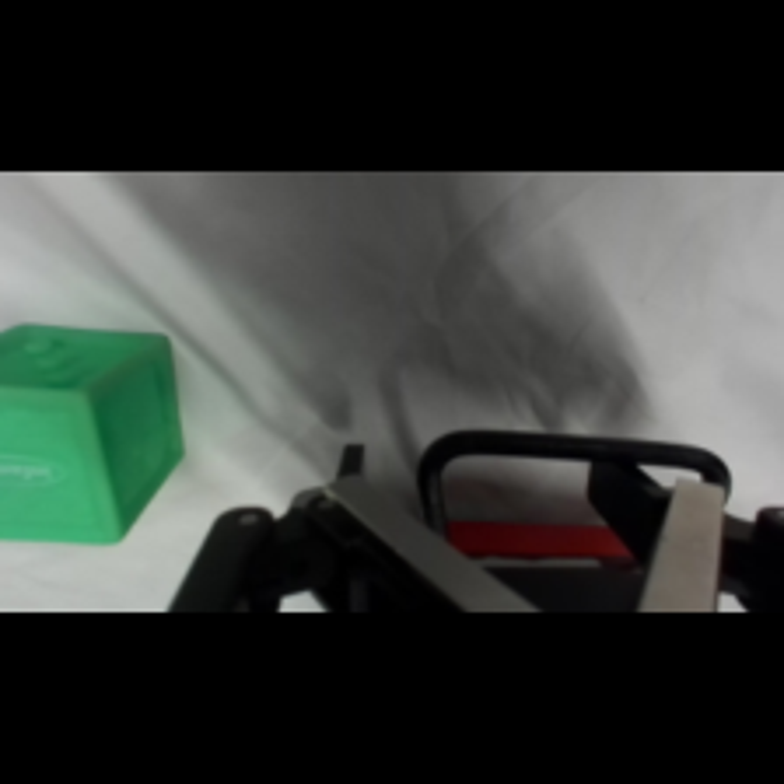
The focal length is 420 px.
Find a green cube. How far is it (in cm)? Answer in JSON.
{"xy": [78, 435], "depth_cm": 12.0}
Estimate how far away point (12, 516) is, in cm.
13.0
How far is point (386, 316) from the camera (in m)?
0.155
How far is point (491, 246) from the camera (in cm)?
14.5
